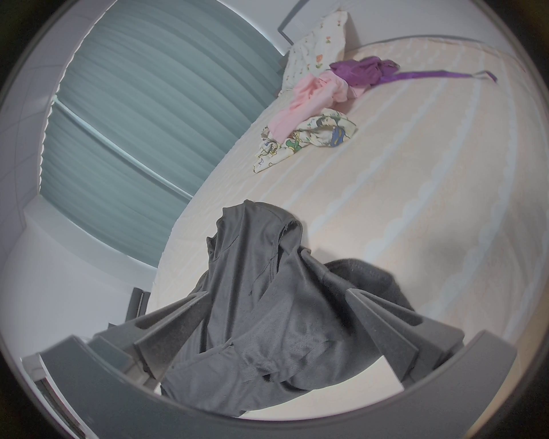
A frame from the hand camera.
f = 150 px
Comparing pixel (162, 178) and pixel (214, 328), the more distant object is pixel (162, 178).
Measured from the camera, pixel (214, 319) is 9 inches away.
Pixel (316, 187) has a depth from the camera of 9 inches.
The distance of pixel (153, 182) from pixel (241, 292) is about 71 inches.
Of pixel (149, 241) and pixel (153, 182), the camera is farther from pixel (149, 241).
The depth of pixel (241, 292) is 9 inches.
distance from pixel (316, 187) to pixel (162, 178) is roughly 70 inches
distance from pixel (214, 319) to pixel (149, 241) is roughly 90 inches
